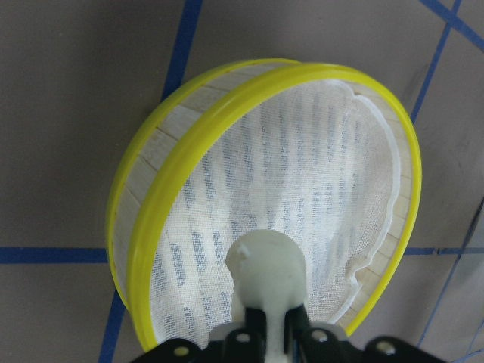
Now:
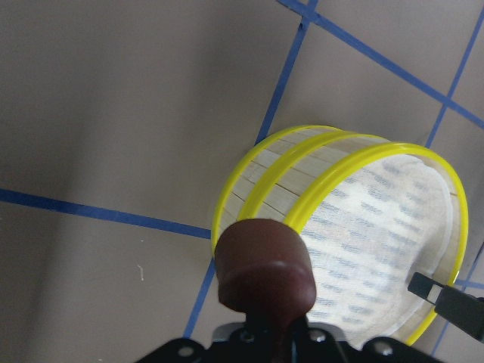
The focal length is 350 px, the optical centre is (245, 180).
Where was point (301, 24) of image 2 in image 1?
out of view
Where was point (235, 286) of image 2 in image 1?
moved
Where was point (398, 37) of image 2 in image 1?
out of view
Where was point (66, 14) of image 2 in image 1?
out of view
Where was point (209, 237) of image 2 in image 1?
[105, 260]
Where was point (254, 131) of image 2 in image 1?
[158, 74]
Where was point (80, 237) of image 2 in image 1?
out of view
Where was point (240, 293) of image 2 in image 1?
moved
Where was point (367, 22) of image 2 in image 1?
out of view
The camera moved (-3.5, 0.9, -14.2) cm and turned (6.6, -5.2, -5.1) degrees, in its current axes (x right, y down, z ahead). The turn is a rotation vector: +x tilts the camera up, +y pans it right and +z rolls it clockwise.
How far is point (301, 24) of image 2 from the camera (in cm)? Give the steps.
Same point in image 1: out of view, so can't triangulate
Estimated depth ≈ 34.1 cm
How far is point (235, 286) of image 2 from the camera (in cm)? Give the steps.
Same point in image 1: it moved, so can't triangulate
Estimated depth ≈ 13.4 cm
